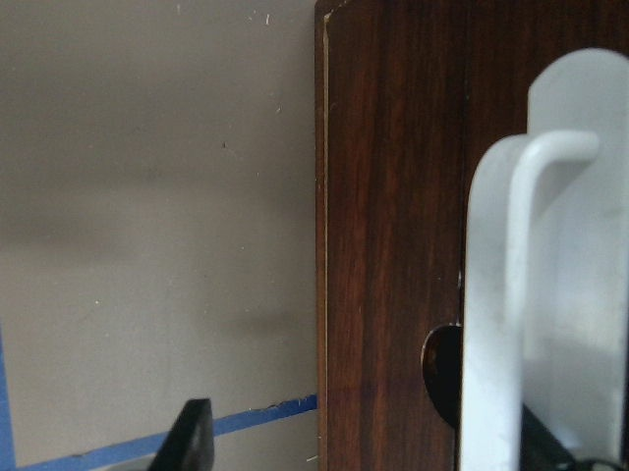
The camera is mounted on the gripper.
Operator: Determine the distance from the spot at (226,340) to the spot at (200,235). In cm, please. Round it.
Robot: 6 centimeters
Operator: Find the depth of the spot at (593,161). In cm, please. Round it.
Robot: 11 centimeters
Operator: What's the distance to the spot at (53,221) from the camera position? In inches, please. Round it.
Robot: 8 inches
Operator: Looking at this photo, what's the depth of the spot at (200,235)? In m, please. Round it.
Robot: 0.23 meters
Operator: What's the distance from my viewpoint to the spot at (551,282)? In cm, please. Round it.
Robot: 12 centimeters
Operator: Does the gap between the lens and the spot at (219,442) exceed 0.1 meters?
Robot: Yes
